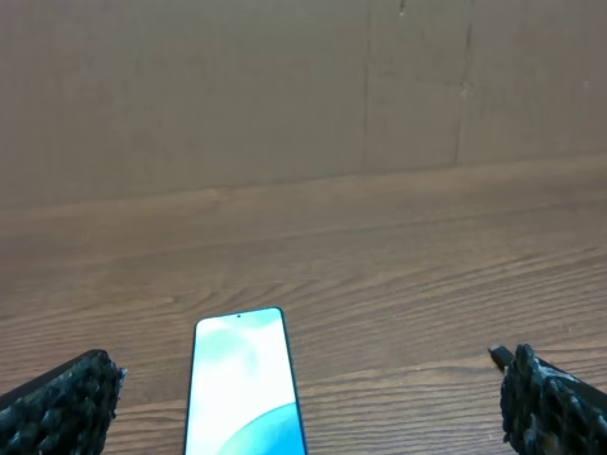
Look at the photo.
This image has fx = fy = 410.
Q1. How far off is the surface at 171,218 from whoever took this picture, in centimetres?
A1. Around 54.9 centimetres

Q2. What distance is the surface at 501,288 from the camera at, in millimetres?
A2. Around 378 millimetres

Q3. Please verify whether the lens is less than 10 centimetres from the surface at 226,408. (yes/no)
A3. No

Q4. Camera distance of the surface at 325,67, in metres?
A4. Around 0.561 metres

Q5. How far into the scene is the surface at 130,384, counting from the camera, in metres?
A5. Around 0.310 metres

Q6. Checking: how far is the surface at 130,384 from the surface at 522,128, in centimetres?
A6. Around 63.5 centimetres

